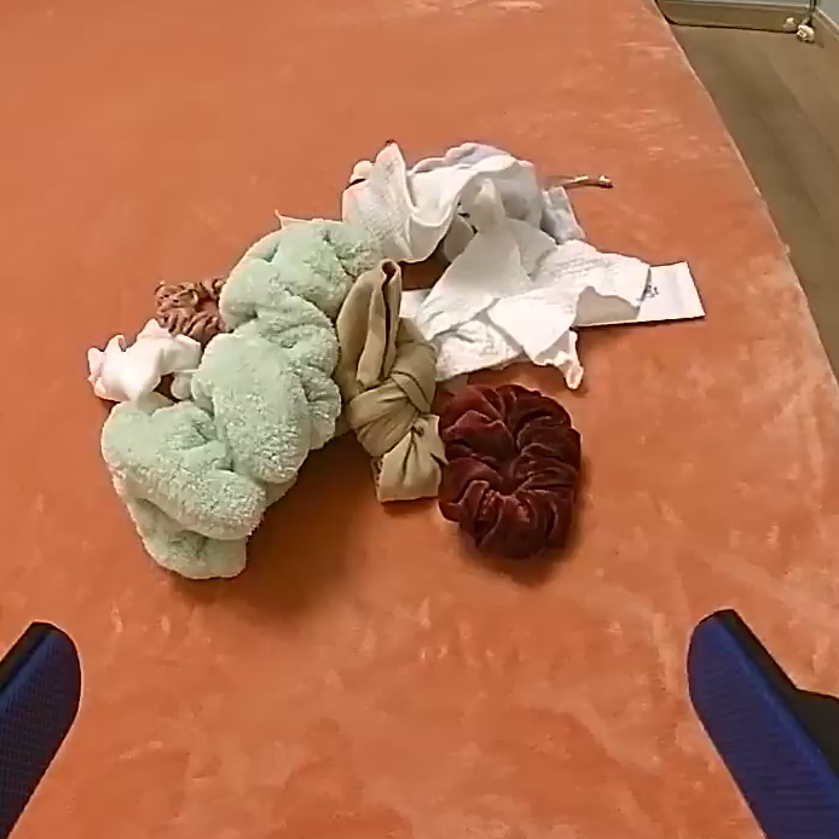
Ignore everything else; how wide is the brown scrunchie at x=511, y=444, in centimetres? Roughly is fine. Around 6 cm across.
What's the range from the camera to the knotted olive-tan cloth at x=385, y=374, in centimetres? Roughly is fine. The depth is 34 cm.
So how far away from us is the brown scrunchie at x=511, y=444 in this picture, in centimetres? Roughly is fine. Close to 33 cm.
